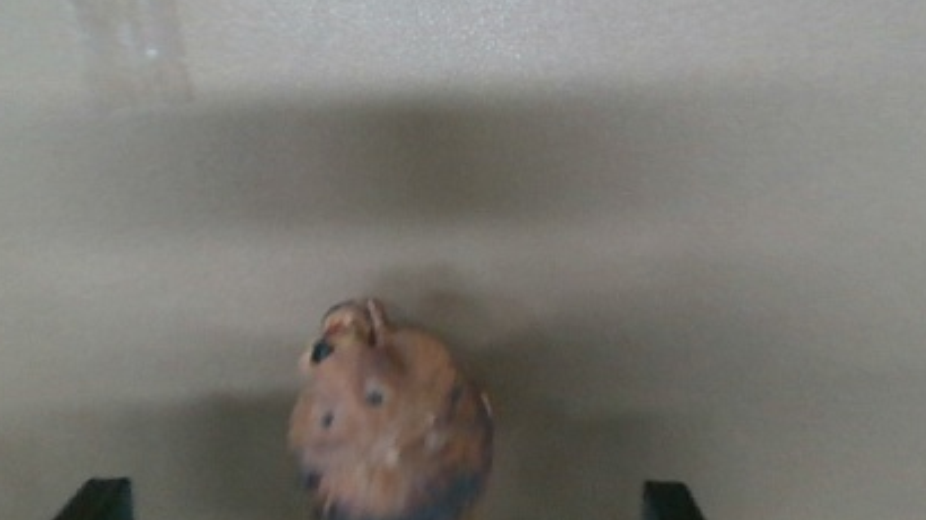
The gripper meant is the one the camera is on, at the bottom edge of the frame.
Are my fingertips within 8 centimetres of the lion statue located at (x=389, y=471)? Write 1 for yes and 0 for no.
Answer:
1
